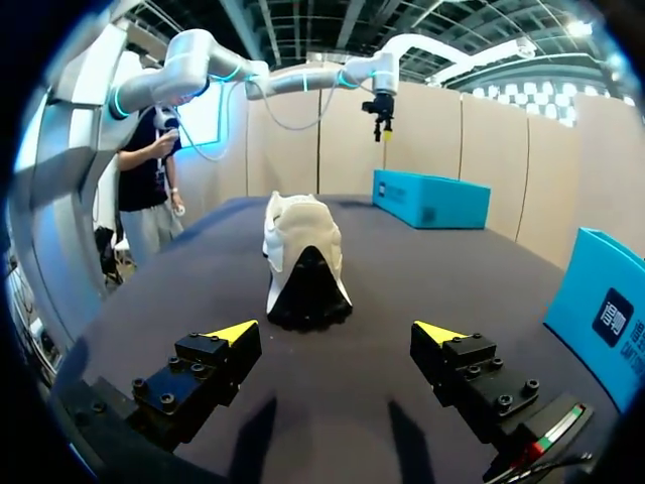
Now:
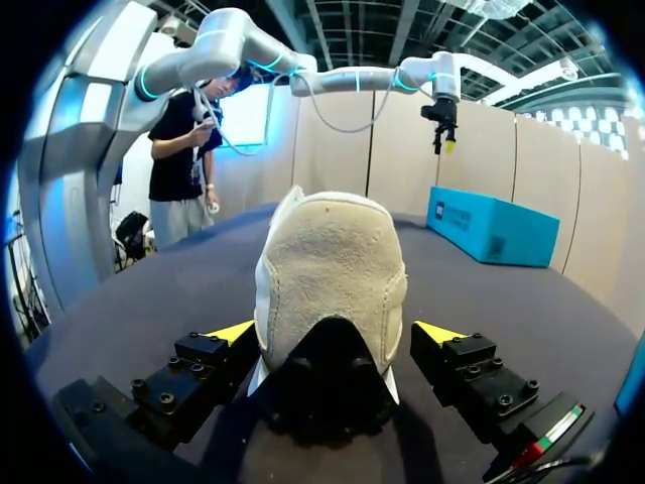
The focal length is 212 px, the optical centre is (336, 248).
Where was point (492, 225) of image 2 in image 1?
[422, 198]
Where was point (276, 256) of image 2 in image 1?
[284, 225]
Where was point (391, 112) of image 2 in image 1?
[336, 105]
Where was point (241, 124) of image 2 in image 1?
[195, 123]
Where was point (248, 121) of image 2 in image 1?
[202, 120]
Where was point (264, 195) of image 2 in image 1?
[222, 191]
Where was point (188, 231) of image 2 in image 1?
[160, 236]
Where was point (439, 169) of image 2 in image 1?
[386, 151]
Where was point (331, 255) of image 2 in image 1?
[306, 221]
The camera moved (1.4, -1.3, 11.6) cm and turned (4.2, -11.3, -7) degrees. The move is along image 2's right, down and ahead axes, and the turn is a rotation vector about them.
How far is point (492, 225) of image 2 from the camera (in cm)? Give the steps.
Match in image 1: (422, 198)
Lens distortion: too large to triangulate
Depth by eye ≈ 35.0 cm
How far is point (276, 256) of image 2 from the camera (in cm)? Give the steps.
Match in image 1: (284, 225)
Lens distortion: small
With the camera's turn undone = (284, 225) rotated by (-4.2, 11.3, 7) degrees = (329, 238)
Disparity in x = 329 - 276 = 53 px
Pixels from centre = 329 - 336 = -7 px
Depth = (focal length * move right - pixels from centre * move ahead) / disparity = (212 * 1.4 - (-7) * 11.6) / 53 = (296.8 - (-81.2)) / 53 = 378 / 53 = 7.1 cm
